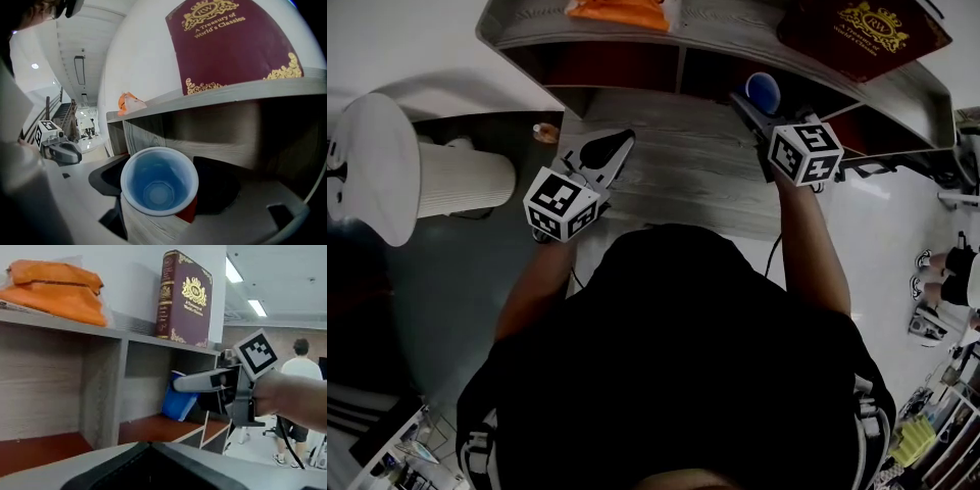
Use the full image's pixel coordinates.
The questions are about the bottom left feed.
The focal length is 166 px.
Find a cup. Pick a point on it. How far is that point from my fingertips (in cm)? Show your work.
Where the fingertips would meet: pixel (159, 437), depth ≈ 11.0 cm
Cup: pixel (179, 404), depth ≈ 28.4 cm
Ahead = object depth - fingertip depth = 28.4 - 11.0 = 17.4 cm
Right of the fingertips ≈ 4.7 cm
Down from the fingertips ≈ 2.3 cm
Distance = √(ahead² + right² + down²) = √(17.4² + 4.7² + 2.3²) = 18.2 cm
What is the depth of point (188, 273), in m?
0.382
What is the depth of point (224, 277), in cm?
75.3
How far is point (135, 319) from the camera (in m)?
0.400
